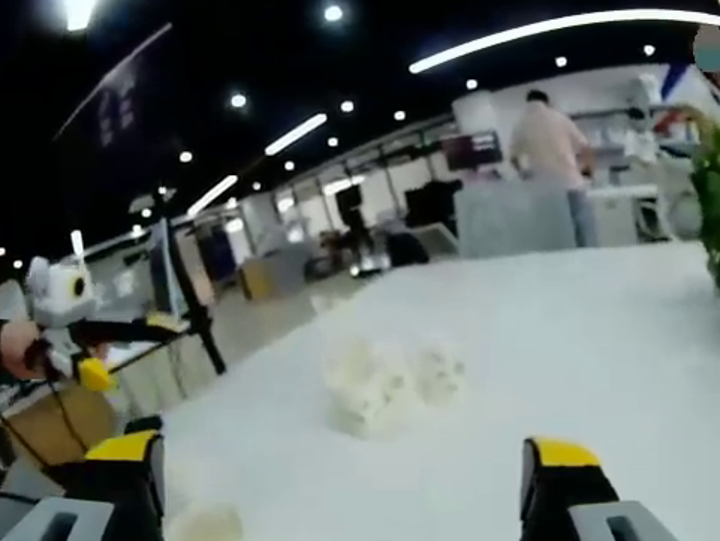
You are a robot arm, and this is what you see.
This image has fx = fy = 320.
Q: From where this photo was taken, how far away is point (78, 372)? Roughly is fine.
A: 0.20 m
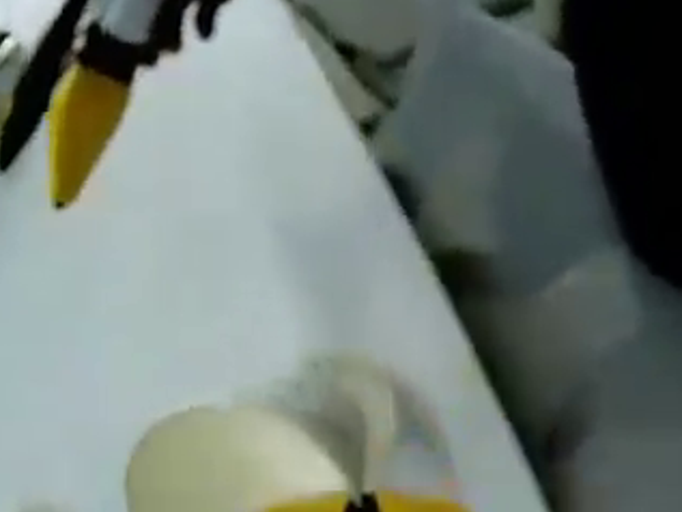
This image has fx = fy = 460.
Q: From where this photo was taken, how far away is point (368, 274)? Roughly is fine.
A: 0.35 m
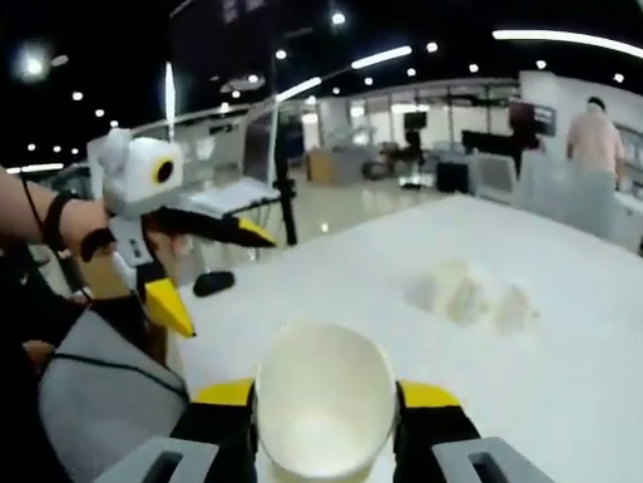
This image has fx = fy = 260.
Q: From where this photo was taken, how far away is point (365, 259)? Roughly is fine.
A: 0.60 m
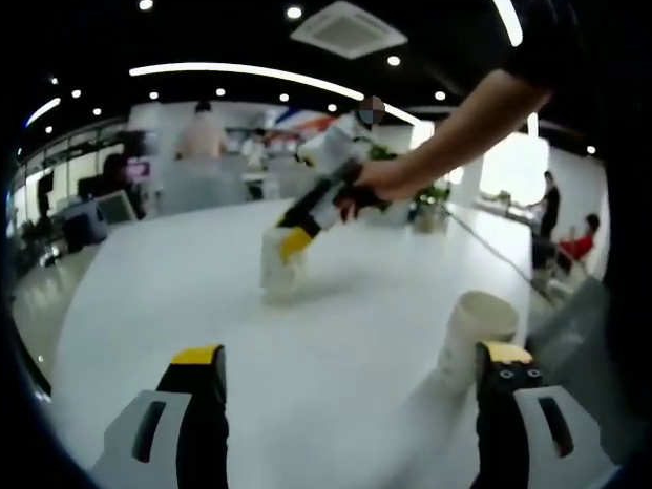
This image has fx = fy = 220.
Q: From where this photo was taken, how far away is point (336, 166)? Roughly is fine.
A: 0.30 m
